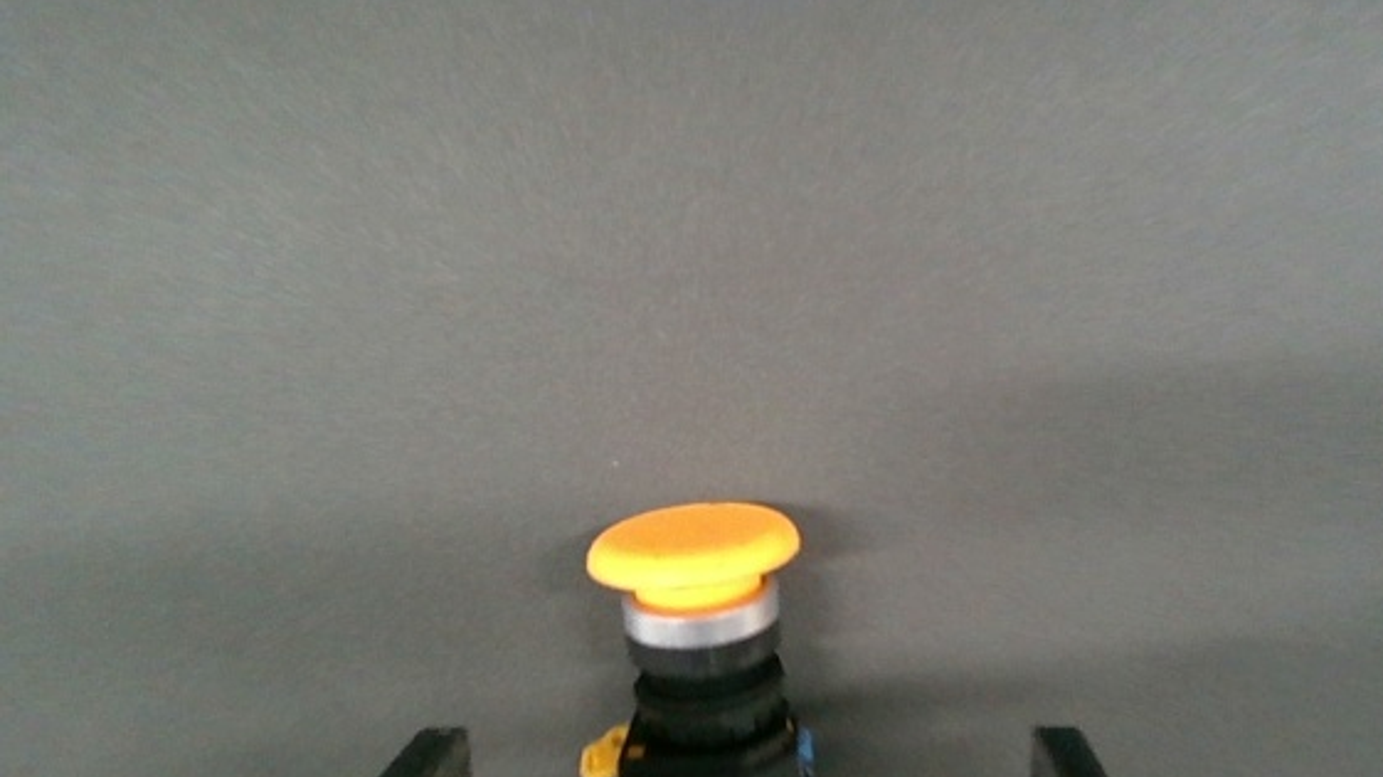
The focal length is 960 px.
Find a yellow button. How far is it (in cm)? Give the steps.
Location: (693, 558)
Edge pixels: (587, 558), (790, 558)
Size in pixels = 790 - 587 = 203 px
True size ~ 3.7 cm
Distance = focal length * true size / size in pixels = 960 * 3.7 / 203 = 17.5 cm
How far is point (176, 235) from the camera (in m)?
0.188
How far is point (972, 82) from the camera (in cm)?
18.5
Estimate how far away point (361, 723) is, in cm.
20.1
